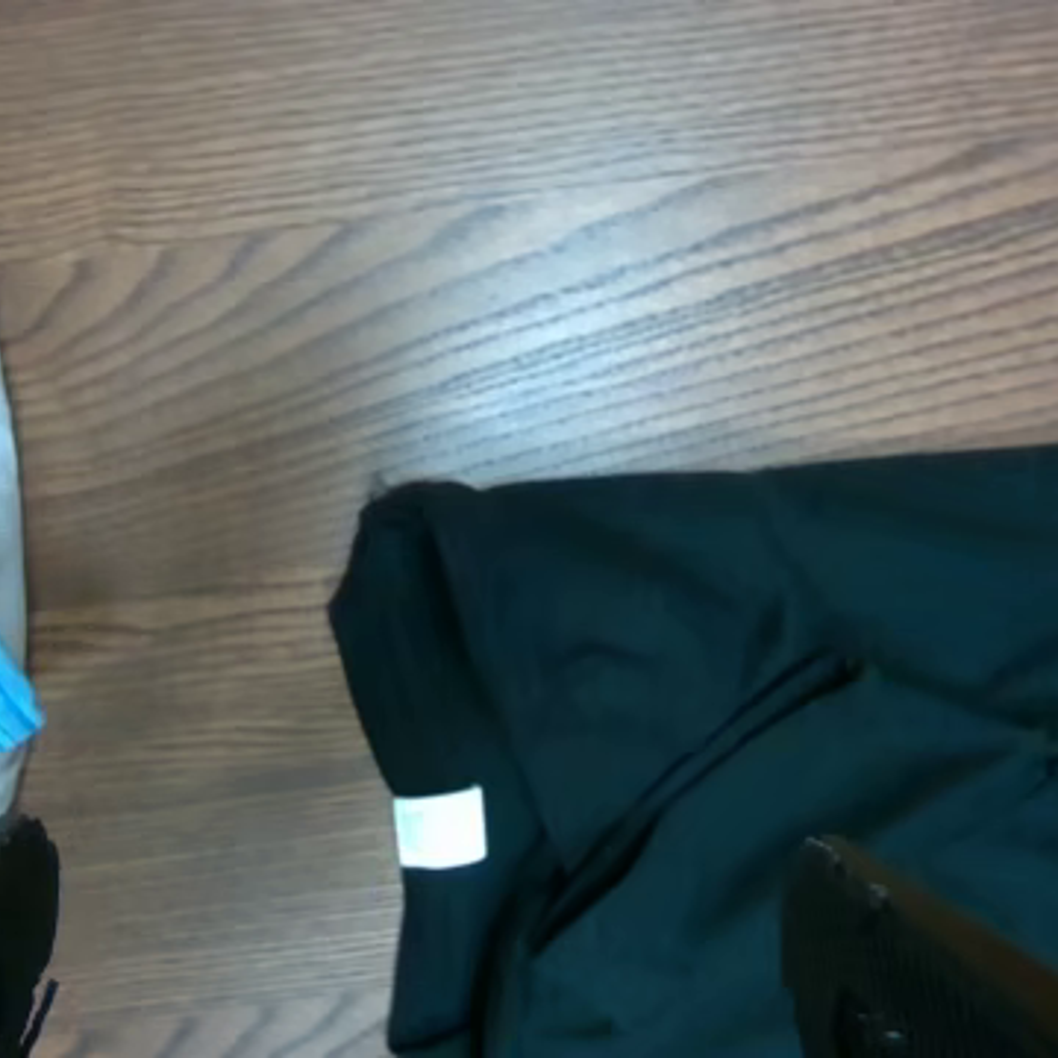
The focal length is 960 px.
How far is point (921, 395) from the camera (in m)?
0.35
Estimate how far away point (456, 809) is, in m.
0.34
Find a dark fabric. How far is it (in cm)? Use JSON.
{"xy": [988, 659], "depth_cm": 34.2}
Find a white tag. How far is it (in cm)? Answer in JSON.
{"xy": [439, 821], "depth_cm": 34.1}
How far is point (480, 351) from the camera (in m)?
0.34
